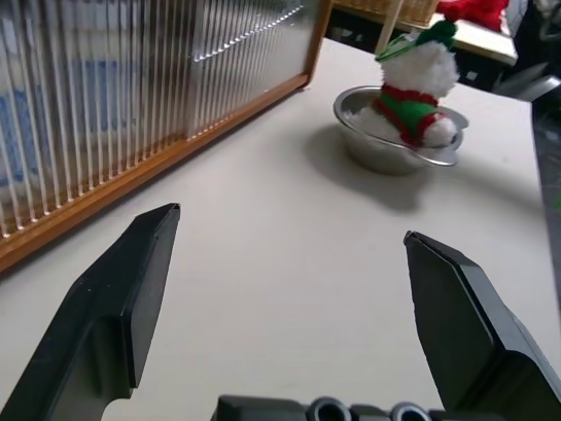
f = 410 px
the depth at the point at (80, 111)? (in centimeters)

Roughly 22.1 centimeters.

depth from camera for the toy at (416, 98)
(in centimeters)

Roughly 38.7 centimeters.

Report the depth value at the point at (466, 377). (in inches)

Roughly 3.1 inches.

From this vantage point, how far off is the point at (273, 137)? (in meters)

Roughly 0.412 meters.

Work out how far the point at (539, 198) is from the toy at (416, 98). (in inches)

Roughly 6.5 inches.

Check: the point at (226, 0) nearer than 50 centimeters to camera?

Yes.

